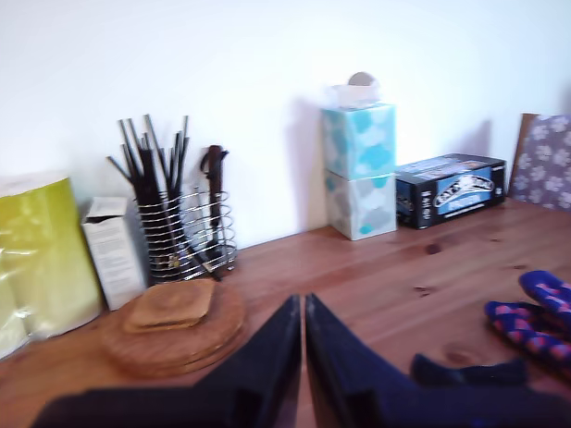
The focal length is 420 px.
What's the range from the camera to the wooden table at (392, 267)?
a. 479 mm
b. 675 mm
b
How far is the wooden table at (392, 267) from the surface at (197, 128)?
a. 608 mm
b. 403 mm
b
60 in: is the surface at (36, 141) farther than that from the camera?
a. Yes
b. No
b
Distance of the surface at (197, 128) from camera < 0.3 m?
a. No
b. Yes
a
